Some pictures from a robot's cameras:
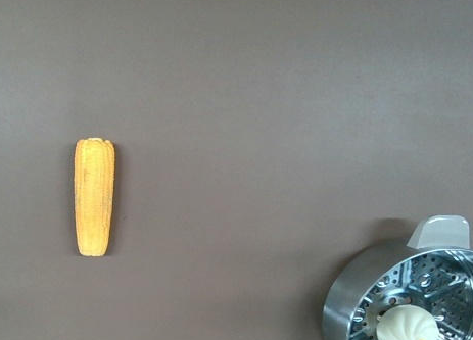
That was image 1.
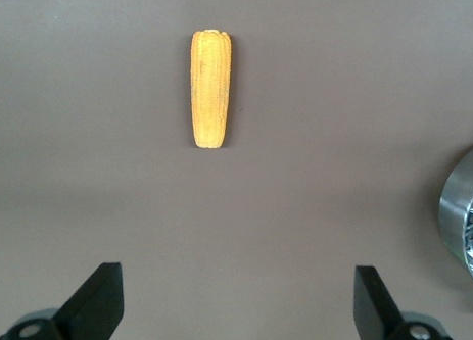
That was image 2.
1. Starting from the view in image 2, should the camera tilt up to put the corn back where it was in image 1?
Yes
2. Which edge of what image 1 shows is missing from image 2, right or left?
Right
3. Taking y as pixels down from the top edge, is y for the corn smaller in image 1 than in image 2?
No
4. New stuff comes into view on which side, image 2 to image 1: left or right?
Right
